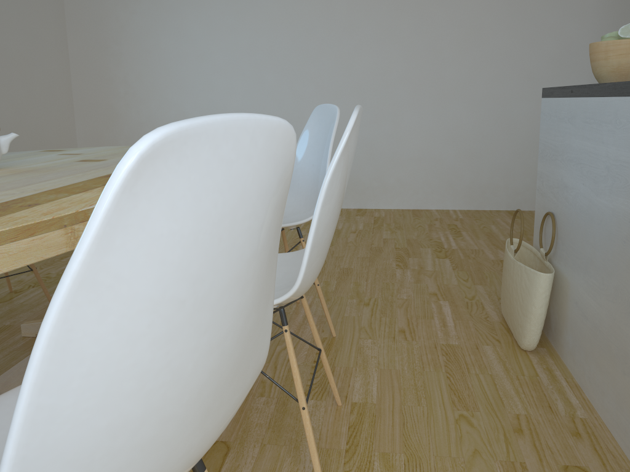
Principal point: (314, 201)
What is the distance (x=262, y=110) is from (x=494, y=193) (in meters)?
2.06

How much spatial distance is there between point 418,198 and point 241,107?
169 cm

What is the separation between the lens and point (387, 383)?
5.84ft

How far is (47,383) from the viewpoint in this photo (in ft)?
1.40

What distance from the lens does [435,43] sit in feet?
14.2

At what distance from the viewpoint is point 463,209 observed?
14.9 feet

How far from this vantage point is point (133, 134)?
4.81m

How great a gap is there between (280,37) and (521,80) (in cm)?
196

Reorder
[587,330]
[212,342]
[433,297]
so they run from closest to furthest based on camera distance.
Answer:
[212,342], [587,330], [433,297]

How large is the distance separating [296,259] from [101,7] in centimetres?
401

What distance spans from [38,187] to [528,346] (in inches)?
65.4

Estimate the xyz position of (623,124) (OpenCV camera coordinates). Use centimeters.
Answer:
(81, -20, 144)

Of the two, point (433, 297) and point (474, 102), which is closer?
point (433, 297)

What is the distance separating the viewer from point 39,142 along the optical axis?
14.3 ft

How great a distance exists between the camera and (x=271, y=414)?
161 centimetres

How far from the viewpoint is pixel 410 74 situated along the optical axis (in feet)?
14.5

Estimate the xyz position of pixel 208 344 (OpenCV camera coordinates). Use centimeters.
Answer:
(-11, 15, 57)

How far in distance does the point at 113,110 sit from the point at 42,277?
2244 mm

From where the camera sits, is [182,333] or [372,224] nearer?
[182,333]

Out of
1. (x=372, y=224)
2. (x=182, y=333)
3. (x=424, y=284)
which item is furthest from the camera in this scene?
(x=372, y=224)

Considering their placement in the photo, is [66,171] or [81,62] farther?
[81,62]

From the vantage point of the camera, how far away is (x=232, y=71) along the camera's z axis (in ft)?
15.1

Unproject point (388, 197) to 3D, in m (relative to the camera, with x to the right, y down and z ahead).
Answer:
(0.62, -0.03, 4.61)
